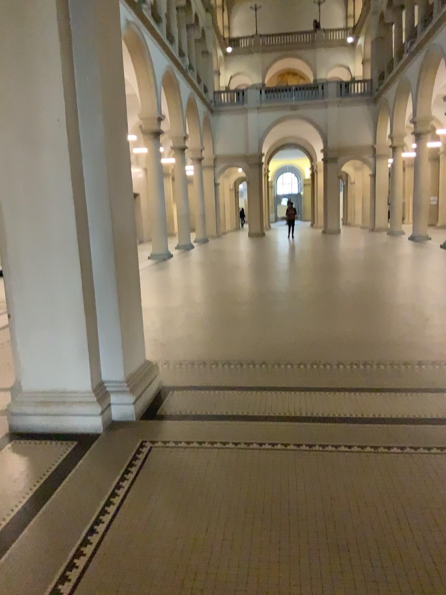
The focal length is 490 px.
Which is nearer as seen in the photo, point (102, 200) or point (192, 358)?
point (102, 200)

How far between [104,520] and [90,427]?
1.06m

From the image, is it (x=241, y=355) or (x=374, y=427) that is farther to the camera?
(x=241, y=355)

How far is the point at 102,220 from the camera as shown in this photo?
3.68 metres

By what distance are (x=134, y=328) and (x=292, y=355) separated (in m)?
1.69

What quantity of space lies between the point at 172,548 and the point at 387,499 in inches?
45.2

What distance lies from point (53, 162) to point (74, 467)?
1.98 metres

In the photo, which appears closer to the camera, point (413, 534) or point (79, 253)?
point (413, 534)

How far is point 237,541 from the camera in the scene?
226 centimetres

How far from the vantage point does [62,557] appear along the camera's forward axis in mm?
2215

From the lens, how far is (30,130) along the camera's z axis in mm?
3322

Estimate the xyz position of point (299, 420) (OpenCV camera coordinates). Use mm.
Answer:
(559, 933, 3551)

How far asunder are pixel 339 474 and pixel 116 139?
2.79 metres

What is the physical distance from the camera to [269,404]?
3.85m

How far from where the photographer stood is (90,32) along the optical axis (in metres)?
3.47

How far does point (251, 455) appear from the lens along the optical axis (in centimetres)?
308

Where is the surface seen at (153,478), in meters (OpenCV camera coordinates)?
(-0.40, 1.09, 2.86)

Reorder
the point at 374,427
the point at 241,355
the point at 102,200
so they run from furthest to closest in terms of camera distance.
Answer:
the point at 241,355, the point at 102,200, the point at 374,427

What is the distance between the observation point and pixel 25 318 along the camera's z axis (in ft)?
11.6

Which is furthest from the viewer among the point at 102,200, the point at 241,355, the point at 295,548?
the point at 241,355

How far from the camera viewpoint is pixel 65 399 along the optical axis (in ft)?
11.7

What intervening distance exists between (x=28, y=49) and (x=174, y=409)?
2736 mm

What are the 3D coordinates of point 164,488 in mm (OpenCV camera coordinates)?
(-319, 1100, 2754)
